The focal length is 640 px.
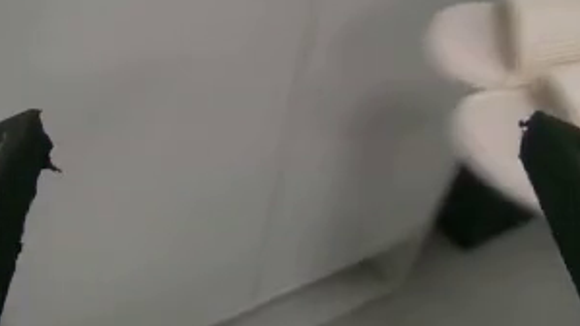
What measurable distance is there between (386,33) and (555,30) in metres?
0.17

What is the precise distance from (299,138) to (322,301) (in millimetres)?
393

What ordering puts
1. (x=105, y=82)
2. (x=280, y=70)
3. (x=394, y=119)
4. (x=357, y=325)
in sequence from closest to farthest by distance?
(x=105, y=82)
(x=280, y=70)
(x=394, y=119)
(x=357, y=325)

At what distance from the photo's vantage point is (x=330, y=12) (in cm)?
38.6

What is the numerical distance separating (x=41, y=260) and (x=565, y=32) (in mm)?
307

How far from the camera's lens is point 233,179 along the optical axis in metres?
0.44

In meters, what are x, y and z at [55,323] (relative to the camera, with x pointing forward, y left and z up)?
(0.427, 0.164, -0.111)

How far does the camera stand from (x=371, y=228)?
64.9 cm

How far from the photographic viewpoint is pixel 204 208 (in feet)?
1.45

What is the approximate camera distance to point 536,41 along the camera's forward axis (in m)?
0.28

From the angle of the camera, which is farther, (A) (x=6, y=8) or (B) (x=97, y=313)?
(B) (x=97, y=313)

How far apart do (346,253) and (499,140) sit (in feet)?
1.34

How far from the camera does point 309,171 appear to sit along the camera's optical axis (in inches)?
19.36

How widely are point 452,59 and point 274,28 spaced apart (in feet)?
0.37

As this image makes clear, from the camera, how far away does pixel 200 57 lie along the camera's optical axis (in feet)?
1.13

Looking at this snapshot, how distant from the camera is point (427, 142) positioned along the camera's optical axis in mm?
592

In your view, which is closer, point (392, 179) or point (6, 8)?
point (6, 8)

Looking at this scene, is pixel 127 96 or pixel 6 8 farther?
pixel 127 96

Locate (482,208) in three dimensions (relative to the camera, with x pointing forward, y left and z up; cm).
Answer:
(90.6, -26.4, -6.3)

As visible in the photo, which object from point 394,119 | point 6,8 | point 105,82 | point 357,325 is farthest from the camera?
point 357,325

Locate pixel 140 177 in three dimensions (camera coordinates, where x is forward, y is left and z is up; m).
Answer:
(0.378, 0.091, -0.009)

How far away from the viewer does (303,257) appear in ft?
1.99

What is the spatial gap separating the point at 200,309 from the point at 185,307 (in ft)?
0.07
